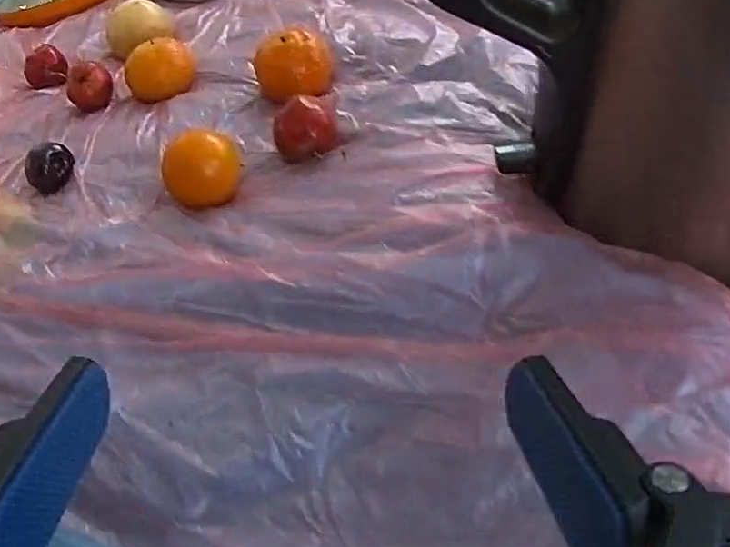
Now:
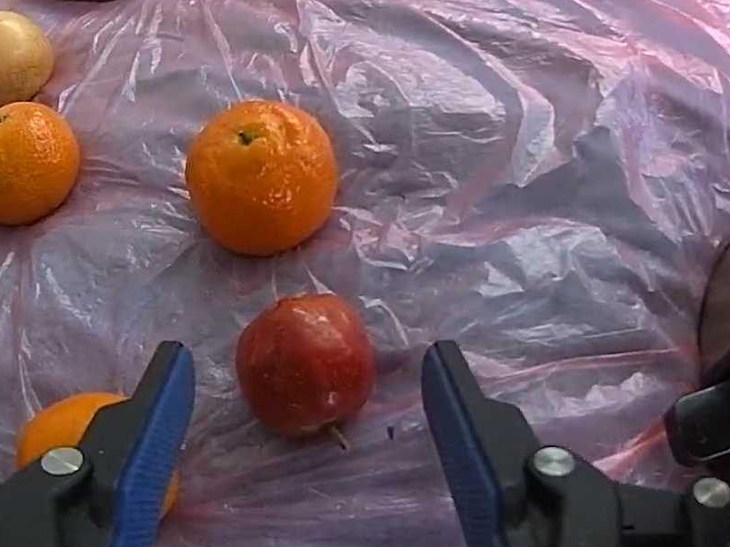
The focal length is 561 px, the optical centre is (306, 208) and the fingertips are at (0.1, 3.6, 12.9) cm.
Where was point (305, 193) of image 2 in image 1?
[311, 66]
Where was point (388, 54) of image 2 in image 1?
[369, 16]
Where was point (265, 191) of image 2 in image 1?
[292, 63]
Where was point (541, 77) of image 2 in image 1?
[454, 21]
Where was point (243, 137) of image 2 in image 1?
[282, 39]
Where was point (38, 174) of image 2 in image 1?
[173, 70]
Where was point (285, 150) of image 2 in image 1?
[302, 44]
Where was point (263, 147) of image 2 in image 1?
[291, 43]
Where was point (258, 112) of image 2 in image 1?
[291, 31]
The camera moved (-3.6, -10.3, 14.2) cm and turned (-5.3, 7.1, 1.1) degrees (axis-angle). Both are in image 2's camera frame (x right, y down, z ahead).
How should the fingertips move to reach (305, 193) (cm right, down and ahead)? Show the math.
In image 1: (311, 66)
Lens distortion: small
With the camera's turn undone = (311, 66) rotated by (5.3, -7.1, -1.1) degrees = (237, 9)
Shift in y = 9 - 193 = -184 px
Pixels from centre = 9 - 208 = -199 px
Depth = (focal length × move down - pixels from centre × move ahead) / shift = (561 × (-10.3) - (-199) × 14.2) / (-184) = (-5778.3 - (-2825.8)) / (-184) = -2952.5 / (-184) = 16.0 cm
Right of the camera = (x - centre x) × depth / focal length = (305 - 306) × 16.0 / 561 = 0.0 cm
Down from the camera = (y - centre y) × depth / focal length = (193 - 208) × 16.0 / 561 = -0.4 cm
From the fingertips = (right, down, depth) - fingertips = (0.0, -0.4, 16.0) - (0.1, 3.6, 12.9) = (-0.1, -4.0, 3.1) cm
Would the fingertips close on that exact spot? no
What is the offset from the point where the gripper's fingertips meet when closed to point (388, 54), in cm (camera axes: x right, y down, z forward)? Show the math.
In image 1: (369, 16)
Lens distortion: too large to triangulate
Estimated depth ≈ 21.0 cm
Right of the camera ≈ 3.2 cm
Down from the camera ≈ -5.9 cm
From the fingertips = (right, down, depth) - fingertips = (3.2, -5.9, 21.0) - (0.1, 3.6, 12.9) = (3.1, -9.5, 8.1) cm
Would the fingertips close on that exact spot? no
